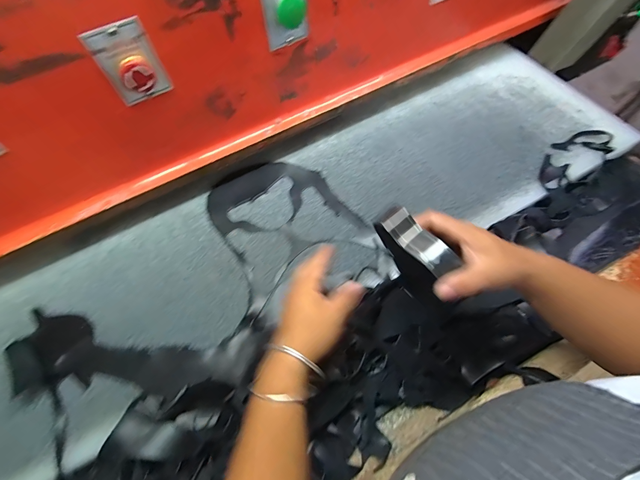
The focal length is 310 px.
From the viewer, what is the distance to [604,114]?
628 millimetres

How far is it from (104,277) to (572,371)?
0.699 meters

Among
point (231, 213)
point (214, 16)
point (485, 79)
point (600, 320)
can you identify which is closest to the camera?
point (600, 320)

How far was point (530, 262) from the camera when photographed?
1.076ft

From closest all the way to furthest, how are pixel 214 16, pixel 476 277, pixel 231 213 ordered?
pixel 476 277 → pixel 214 16 → pixel 231 213

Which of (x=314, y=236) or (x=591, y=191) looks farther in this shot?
(x=591, y=191)

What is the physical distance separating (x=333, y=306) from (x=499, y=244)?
18.9 cm

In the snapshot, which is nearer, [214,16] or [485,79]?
[214,16]

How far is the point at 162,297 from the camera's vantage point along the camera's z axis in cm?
49.2

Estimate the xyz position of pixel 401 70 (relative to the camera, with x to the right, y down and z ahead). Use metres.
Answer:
(0.165, -0.341, 0.626)

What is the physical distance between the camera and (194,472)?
385 millimetres

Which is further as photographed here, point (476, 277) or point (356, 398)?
point (356, 398)

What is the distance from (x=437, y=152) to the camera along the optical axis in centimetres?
60.4

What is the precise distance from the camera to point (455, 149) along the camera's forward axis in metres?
0.609

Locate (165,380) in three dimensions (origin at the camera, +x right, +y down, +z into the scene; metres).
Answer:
(-0.210, 0.191, 0.423)

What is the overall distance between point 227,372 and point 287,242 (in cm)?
21.7

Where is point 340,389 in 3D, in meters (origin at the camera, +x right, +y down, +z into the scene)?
(0.027, 0.200, 0.416)

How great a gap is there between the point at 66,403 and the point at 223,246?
0.298 m

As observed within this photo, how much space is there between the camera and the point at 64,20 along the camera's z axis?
322 mm

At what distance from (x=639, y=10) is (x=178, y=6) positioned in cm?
114.4

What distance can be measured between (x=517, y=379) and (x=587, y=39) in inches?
34.94

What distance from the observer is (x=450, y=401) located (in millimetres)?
423

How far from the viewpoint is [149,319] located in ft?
1.560
